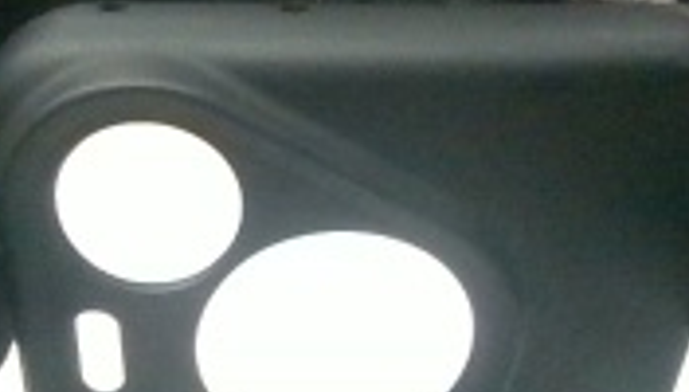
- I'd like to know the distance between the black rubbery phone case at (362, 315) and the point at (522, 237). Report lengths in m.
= 0.018
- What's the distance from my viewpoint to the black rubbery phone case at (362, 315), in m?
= 0.088
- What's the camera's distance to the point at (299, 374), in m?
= 0.091
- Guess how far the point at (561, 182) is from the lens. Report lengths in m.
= 0.085
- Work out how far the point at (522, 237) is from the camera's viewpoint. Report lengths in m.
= 0.087
